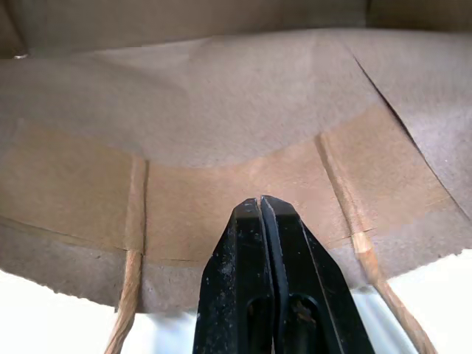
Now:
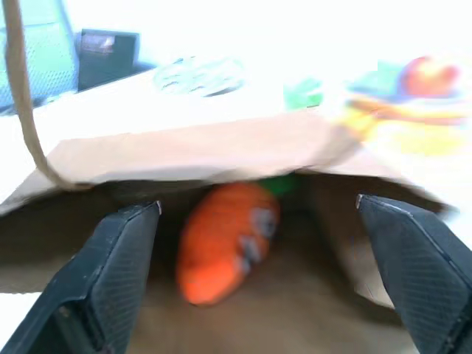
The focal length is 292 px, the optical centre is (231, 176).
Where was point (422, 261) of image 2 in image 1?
on the gripper
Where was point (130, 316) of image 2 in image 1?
on the gripper
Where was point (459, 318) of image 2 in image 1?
on the gripper
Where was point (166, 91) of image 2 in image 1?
out of view
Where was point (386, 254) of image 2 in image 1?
on the gripper
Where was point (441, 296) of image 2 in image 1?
on the gripper
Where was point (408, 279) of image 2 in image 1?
on the gripper
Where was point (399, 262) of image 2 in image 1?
on the gripper
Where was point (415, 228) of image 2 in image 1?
on the gripper
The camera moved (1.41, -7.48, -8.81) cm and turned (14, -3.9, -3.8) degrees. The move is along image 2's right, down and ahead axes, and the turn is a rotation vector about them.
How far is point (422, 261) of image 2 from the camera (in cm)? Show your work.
Same point in image 1: it moves with the camera, so can't triangulate
Depth by eye ≈ 6.9 cm
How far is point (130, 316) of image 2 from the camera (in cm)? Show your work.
Same point in image 1: it moves with the camera, so can't triangulate
Depth by eye ≈ 7.2 cm
